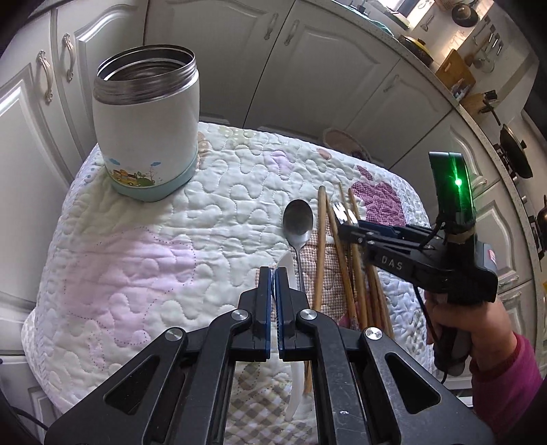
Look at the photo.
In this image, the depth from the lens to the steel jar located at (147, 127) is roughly 11.9 centimetres.
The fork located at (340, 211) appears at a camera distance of 26.9 centimetres.
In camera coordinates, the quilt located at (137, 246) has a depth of 16.4 centimetres.
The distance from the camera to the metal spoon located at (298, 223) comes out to 22.5 centimetres.
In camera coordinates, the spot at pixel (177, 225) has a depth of 18.8 centimetres.
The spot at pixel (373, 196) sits 31.0 centimetres from the camera.
